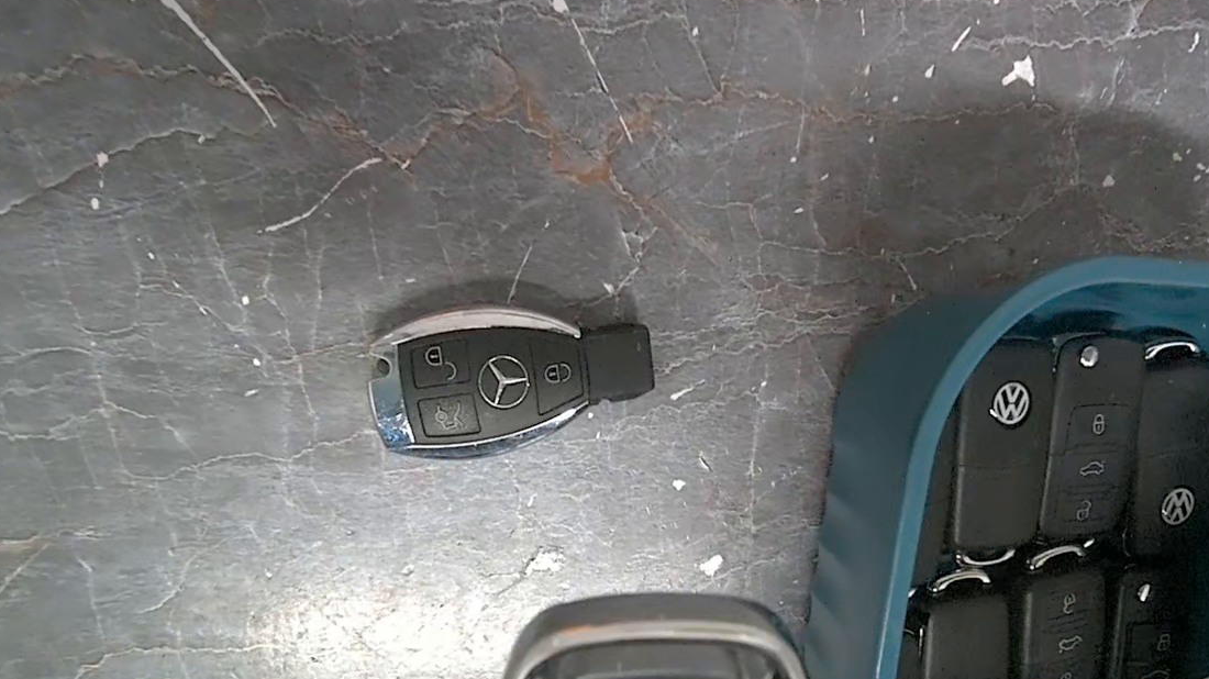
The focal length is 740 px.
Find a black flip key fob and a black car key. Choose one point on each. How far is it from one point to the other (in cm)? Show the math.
Black flip key fob: pixel (1060, 597), depth ≈ 24.0 cm
Black car key: pixel (1096, 358), depth ≈ 22.7 cm
Difference in the image plane ≈ 7.1 cm
Depth difference = 24.0 - 22.7 = 1.3 cm
Total distance = √(difference in the image plane² + depth difference²) = √(7.1² + 1.3²) = 7.2 cm
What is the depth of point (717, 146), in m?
0.206
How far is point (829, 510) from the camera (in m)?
0.223
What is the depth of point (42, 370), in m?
0.180
